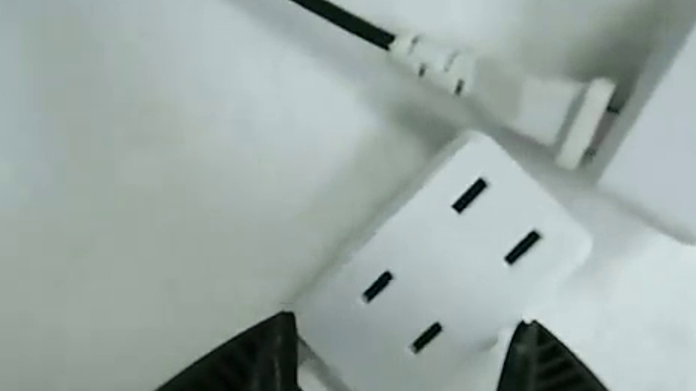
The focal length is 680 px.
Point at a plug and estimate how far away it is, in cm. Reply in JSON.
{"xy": [455, 264], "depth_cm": 12.7}
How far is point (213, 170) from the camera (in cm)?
14.4
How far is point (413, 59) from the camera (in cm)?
12.7
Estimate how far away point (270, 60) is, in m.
0.14
